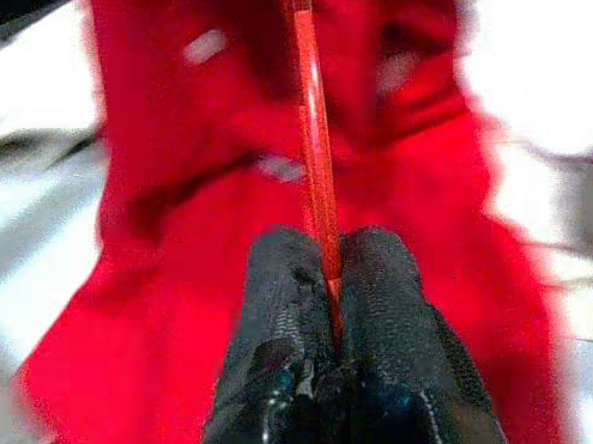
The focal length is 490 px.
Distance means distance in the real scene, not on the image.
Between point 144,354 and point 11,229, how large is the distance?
21.3 cm

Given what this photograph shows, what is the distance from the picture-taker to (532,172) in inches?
9.73

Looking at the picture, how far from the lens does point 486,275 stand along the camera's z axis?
21.8cm

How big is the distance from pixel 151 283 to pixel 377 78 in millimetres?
178

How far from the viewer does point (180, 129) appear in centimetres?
26.2

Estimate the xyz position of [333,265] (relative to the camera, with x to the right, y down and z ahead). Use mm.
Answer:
(7, 8, 86)

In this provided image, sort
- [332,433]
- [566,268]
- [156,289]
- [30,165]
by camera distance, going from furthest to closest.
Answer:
[30,165]
[156,289]
[566,268]
[332,433]

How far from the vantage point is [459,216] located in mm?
246

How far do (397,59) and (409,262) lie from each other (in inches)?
9.29

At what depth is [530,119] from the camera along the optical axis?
0.909ft

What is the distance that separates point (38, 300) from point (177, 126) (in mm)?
154

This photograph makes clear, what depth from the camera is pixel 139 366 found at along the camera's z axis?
0.25m

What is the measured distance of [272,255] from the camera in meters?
0.08

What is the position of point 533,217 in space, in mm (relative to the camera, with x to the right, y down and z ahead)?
(109, -2, 223)

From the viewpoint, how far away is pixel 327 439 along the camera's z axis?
60 millimetres

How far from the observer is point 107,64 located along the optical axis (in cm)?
22.2

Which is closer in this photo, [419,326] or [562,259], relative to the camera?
[419,326]

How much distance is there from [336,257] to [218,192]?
8.93 inches

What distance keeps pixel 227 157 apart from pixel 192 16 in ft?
0.30

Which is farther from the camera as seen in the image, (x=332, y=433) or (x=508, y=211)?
(x=508, y=211)

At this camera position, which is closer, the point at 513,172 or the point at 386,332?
the point at 386,332

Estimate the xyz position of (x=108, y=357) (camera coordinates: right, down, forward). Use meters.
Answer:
(-0.101, 0.073, 0.265)

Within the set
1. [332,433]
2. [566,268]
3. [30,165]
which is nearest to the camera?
[332,433]
